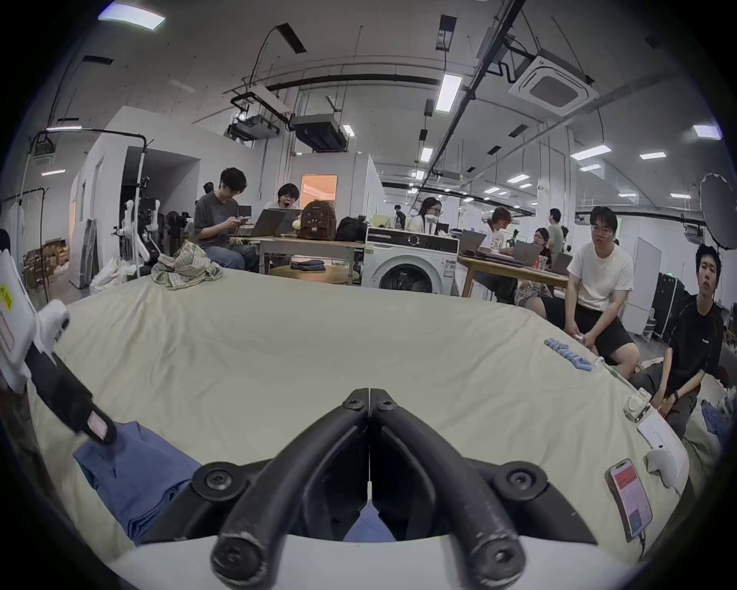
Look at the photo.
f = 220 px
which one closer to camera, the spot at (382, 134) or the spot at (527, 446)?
the spot at (527, 446)
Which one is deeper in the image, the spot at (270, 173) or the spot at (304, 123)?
the spot at (270, 173)
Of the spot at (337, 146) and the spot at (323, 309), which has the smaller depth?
the spot at (323, 309)
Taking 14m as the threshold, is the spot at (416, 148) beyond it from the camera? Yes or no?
no
